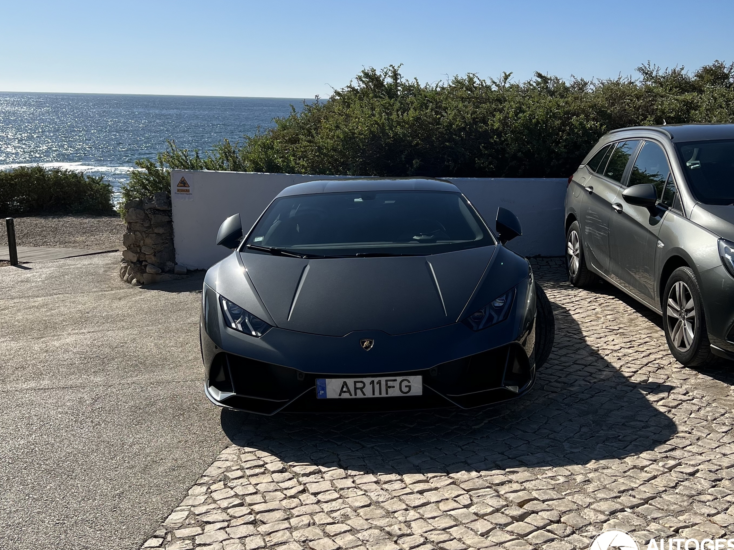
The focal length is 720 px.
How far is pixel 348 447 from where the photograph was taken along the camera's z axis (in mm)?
4130

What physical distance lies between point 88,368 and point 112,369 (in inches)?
9.7

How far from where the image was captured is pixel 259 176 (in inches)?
393

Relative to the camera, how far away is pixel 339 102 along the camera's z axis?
48.5ft

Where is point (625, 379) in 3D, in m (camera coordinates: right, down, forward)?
(1.84, 0.74, 5.10)

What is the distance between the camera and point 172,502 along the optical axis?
355 centimetres

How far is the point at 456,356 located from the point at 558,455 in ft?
2.51

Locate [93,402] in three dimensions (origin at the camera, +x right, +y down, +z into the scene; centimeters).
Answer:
(-193, 90, 508)

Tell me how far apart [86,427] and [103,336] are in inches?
102

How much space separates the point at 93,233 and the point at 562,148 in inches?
425

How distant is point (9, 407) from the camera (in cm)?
505

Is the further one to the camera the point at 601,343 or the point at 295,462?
the point at 601,343

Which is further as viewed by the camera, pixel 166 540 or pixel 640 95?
pixel 640 95

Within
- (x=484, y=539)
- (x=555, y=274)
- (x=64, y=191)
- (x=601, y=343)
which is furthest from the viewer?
(x=64, y=191)

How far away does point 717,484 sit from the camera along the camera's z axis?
3519 mm

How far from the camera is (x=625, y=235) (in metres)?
6.29

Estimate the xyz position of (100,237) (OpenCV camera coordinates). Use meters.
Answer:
(-5.76, -0.80, 15.61)

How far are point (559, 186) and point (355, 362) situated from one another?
671cm

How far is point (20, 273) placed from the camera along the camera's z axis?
1124 cm

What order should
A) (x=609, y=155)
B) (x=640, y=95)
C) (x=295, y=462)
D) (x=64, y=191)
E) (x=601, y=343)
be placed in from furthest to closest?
1. (x=64, y=191)
2. (x=640, y=95)
3. (x=609, y=155)
4. (x=601, y=343)
5. (x=295, y=462)

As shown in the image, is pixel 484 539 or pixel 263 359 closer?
pixel 484 539

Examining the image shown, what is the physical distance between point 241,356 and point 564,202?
606 cm

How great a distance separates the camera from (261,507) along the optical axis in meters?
3.48
